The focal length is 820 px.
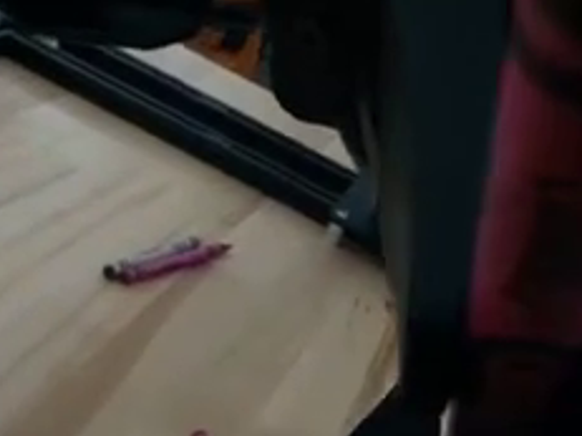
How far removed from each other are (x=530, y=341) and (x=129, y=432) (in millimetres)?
379

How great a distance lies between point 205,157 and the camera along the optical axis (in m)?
0.675

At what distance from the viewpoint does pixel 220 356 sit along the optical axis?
0.482 metres

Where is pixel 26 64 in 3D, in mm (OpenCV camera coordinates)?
(-213, -124, 708)

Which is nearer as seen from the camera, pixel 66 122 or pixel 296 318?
pixel 296 318

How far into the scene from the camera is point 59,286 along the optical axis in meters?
0.490

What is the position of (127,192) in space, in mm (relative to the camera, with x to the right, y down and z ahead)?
(-113, -17, 596)

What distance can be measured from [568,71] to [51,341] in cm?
43.5

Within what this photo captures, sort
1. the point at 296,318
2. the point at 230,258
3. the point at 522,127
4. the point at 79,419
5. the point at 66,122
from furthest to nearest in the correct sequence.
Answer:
the point at 66,122 > the point at 230,258 > the point at 296,318 > the point at 79,419 > the point at 522,127

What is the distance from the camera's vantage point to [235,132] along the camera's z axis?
0.711 meters

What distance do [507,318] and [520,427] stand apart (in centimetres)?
1.3

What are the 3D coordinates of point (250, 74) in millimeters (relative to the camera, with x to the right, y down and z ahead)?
(-104, -395, 2332)

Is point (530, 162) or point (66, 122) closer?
point (530, 162)

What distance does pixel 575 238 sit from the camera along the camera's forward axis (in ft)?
0.178

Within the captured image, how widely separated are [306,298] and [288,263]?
0.128 feet

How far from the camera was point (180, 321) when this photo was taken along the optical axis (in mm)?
498

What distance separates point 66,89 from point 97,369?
0.321 meters

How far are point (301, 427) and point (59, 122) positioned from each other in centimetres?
32.6

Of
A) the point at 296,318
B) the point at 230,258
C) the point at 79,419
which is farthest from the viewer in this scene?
the point at 230,258

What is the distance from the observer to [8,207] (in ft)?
1.761

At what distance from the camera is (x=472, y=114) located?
0.068 metres

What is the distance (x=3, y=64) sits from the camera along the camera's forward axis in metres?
0.698
